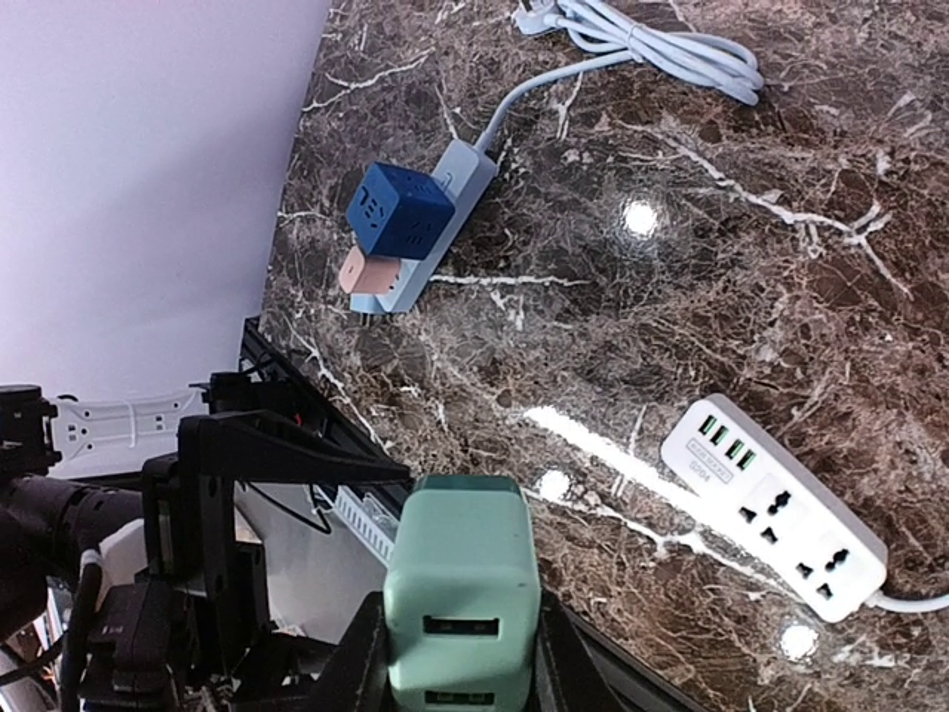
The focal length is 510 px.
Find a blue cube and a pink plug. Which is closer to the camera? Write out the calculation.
Blue cube: pixel (401, 211), depth ≈ 37.8 cm
Pink plug: pixel (364, 275), depth ≈ 44.3 cm
Compare the depths: 37.8 < 44.3
Closer: blue cube
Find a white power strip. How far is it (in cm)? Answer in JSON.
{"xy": [792, 522], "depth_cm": 23.1}
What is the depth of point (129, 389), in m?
0.70
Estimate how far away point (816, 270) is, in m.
0.24
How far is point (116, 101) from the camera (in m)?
0.52
